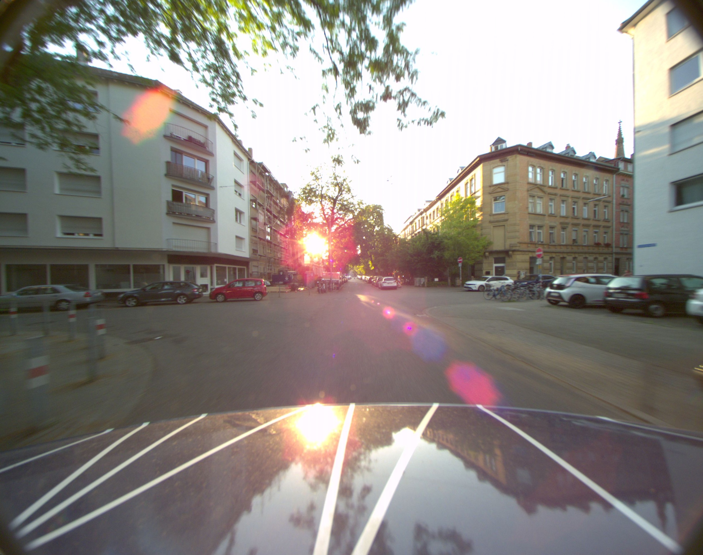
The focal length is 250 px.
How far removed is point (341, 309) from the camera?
12.2m

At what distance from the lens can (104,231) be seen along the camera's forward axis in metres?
16.4

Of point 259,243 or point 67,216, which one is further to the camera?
point 259,243

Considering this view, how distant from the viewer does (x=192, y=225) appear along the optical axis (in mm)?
19017

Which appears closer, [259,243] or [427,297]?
[427,297]

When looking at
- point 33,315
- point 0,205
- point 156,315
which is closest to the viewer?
point 156,315

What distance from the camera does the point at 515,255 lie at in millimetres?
27206

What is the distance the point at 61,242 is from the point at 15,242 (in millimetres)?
2116

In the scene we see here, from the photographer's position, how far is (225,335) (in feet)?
24.3

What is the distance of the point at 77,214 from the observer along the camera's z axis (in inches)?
627

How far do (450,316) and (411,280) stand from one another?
90.5ft

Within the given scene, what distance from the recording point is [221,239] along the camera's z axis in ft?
69.2

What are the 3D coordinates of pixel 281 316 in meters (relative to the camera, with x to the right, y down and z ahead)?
(-3.04, 1.52, 10.50)

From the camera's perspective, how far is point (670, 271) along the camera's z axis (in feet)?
39.2

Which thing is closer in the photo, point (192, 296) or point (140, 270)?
point (192, 296)

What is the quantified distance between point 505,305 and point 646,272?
23.8ft

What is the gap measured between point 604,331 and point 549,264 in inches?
1078

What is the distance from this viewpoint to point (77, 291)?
556 inches

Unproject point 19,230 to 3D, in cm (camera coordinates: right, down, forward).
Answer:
(-2058, -309, 1523)

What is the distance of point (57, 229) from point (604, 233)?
179 ft

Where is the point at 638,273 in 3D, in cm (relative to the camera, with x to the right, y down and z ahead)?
(1537, -39, 1327)

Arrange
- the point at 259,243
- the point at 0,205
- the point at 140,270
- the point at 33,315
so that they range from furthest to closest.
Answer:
1. the point at 259,243
2. the point at 140,270
3. the point at 0,205
4. the point at 33,315

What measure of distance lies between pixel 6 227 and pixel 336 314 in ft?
70.2
